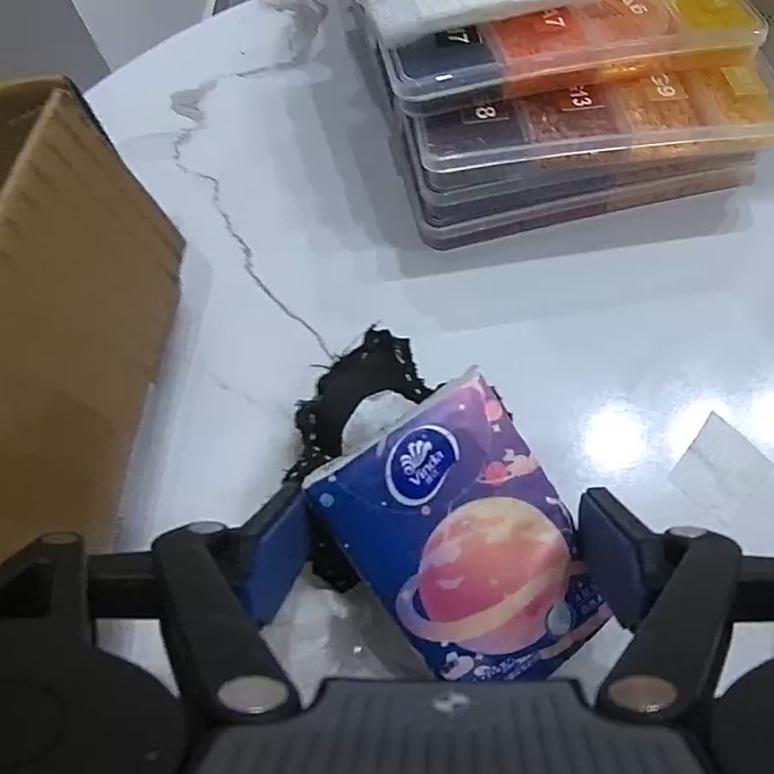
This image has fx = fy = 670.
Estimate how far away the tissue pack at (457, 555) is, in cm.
15.8
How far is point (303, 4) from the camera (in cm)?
29.9
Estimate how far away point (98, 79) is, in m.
0.848
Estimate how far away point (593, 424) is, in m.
0.197
